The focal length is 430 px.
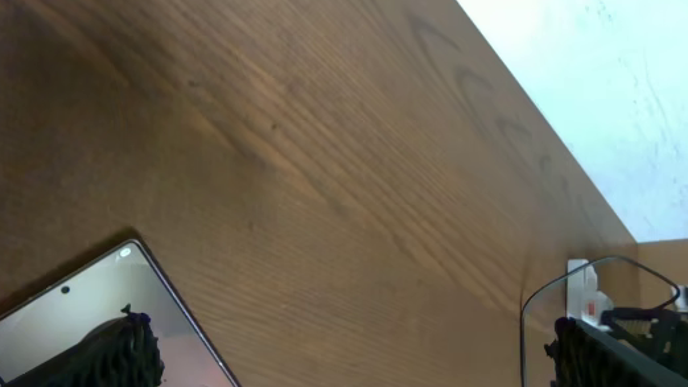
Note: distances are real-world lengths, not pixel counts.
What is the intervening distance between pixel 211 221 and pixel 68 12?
13.7cm

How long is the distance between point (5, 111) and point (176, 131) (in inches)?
3.20

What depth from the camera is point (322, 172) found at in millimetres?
344

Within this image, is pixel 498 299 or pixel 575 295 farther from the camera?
pixel 575 295

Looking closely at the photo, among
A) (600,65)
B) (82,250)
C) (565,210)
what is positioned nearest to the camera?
(82,250)

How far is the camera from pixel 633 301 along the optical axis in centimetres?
92.9

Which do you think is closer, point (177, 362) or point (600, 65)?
point (177, 362)

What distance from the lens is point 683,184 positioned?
785 mm

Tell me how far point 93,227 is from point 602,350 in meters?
0.233

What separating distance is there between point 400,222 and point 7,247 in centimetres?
28.7

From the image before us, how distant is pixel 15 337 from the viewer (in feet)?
0.649

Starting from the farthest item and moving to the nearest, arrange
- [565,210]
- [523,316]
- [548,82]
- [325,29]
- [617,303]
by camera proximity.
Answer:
[617,303] > [565,210] > [548,82] > [523,316] > [325,29]

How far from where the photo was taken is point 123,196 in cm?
24.1

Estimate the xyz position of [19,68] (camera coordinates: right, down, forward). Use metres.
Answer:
(-0.159, -0.062, 0.217)

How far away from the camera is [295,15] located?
1.146 ft

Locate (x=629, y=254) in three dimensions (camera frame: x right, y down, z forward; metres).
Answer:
(0.669, 0.143, 0.966)

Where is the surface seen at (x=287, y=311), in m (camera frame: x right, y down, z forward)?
(-0.039, 0.082, 0.301)

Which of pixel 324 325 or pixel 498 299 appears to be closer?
pixel 324 325

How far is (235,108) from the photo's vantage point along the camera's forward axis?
29.8 centimetres

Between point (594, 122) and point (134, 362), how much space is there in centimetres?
77.5

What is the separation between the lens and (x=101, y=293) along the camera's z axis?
0.221 m

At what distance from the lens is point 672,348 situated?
51.0 centimetres

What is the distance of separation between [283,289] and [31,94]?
18.2 centimetres
